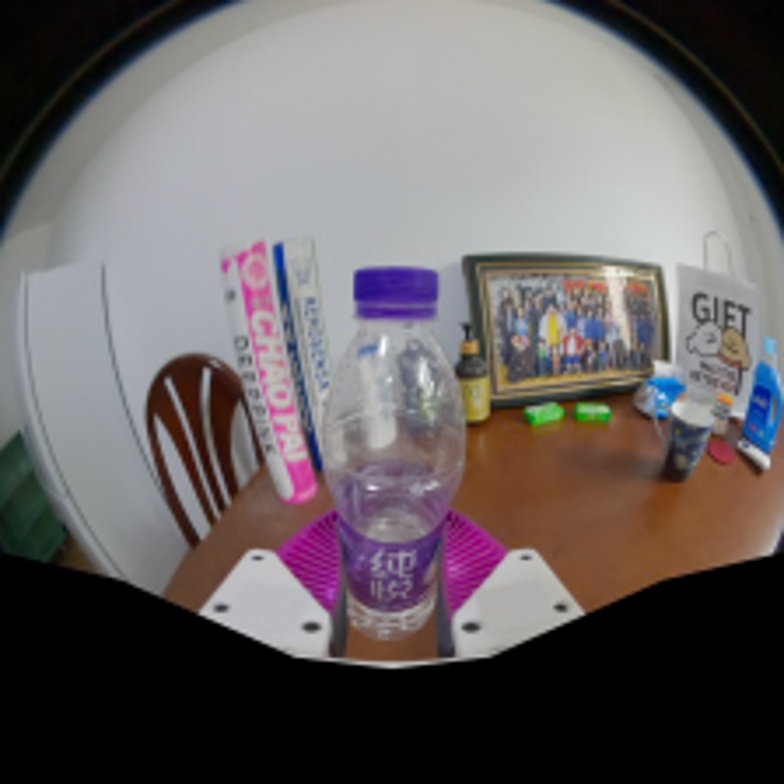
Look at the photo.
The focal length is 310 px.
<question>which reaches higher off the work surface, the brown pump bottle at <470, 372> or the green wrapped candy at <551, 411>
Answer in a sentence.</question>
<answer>The brown pump bottle is taller.</answer>
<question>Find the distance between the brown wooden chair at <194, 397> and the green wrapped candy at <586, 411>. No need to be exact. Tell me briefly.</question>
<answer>Around 91 cm, point to point.</answer>
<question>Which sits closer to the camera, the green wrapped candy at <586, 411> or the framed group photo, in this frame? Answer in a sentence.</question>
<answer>That would be the green wrapped candy.</answer>
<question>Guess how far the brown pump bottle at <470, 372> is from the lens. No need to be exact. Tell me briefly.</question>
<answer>Around 57 cm.</answer>
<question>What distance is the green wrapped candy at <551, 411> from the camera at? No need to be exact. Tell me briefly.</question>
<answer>Estimated at 57 cm.</answer>
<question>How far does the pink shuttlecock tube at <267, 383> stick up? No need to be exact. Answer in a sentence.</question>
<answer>Its top is 36 cm up.</answer>
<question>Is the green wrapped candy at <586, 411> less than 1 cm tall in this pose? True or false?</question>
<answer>false</answer>
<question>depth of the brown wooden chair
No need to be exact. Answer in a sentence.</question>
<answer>Its depth is about 66 cm.</answer>
